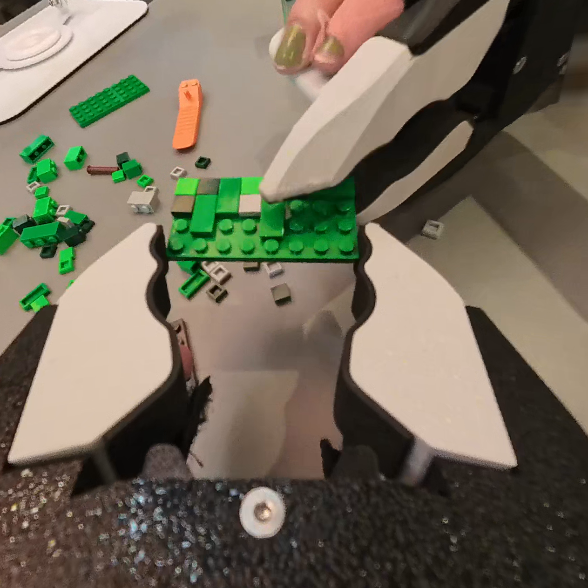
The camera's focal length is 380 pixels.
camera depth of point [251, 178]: 13.1 cm
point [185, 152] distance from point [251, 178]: 14.0 cm
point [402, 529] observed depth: 5.4 cm
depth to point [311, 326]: 17.5 cm
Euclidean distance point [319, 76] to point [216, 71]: 22.1 cm
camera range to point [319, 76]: 11.5 cm
